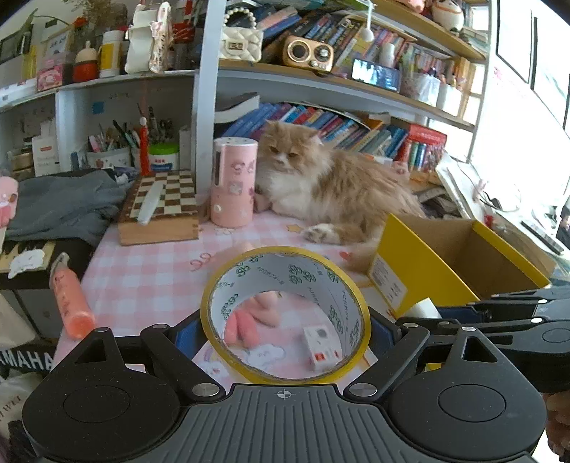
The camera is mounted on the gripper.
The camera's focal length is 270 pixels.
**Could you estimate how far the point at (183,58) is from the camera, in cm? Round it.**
approx. 56 cm

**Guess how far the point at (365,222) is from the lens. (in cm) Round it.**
approx. 51 cm

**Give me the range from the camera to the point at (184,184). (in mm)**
approx. 562 mm

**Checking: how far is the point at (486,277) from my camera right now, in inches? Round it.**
approx. 16 in

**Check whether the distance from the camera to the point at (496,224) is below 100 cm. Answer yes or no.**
yes

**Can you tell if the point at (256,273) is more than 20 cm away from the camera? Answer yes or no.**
no

